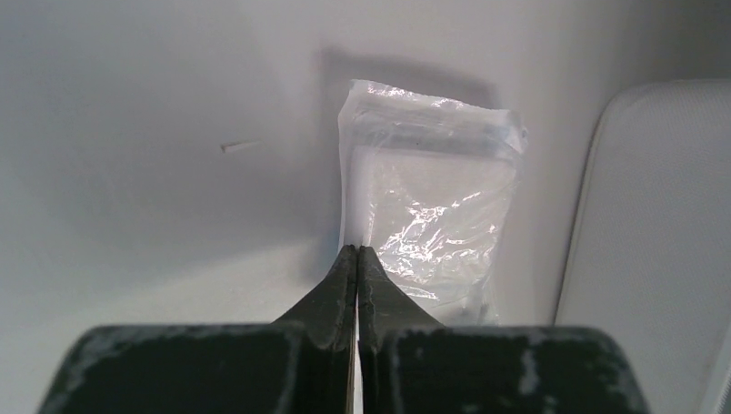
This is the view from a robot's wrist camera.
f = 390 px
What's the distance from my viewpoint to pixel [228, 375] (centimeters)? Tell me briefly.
The estimated depth of pixel [228, 375] from the camera is 3.2 centimeters.
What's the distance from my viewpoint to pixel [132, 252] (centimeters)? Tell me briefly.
The estimated depth of pixel [132, 252] from the camera is 12.2 centimeters.
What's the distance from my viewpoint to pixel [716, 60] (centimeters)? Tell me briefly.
The estimated depth of pixel [716, 60] from the camera is 26.2 centimeters.
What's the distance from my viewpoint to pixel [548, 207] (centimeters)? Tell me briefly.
The estimated depth of pixel [548, 207] from the camera is 21.4 centimeters.
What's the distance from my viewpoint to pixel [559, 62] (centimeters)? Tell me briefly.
The estimated depth of pixel [559, 62] from the camera is 19.1 centimeters.
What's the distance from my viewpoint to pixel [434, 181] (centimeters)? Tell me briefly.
The estimated depth of pixel [434, 181] from the camera is 15.9 centimeters.
